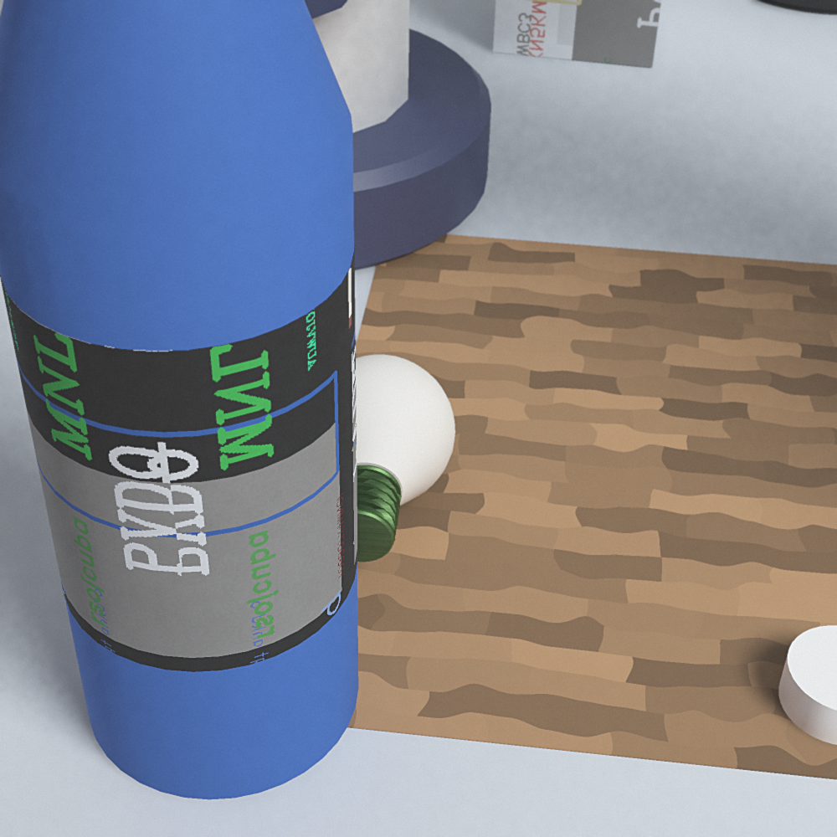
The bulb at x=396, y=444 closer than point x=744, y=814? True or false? False.
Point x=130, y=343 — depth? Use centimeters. Maybe 21.6 cm.
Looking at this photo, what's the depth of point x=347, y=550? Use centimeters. Depth: 27.2 cm.
